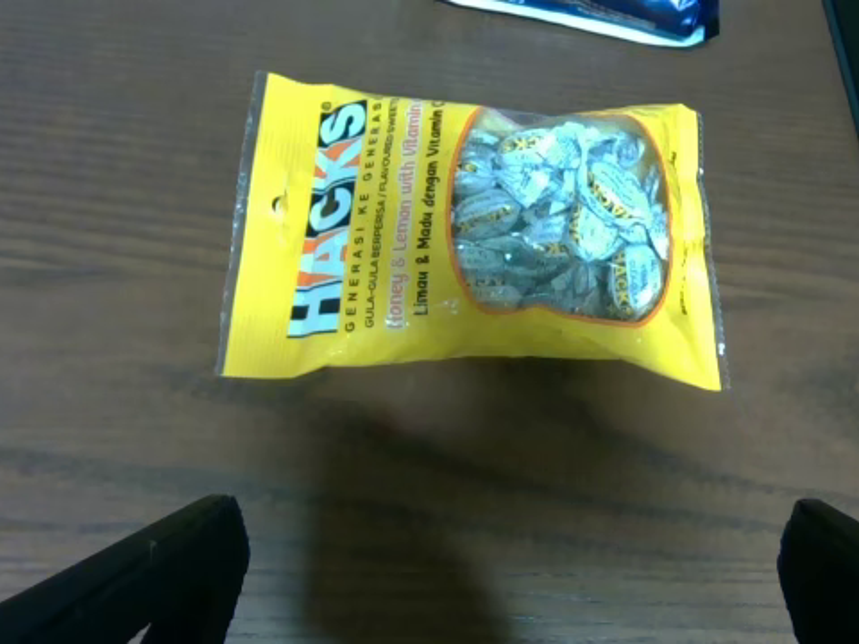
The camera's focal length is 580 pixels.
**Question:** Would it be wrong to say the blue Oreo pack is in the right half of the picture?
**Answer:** No.

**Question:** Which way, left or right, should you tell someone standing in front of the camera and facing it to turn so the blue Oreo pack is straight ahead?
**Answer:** Left.

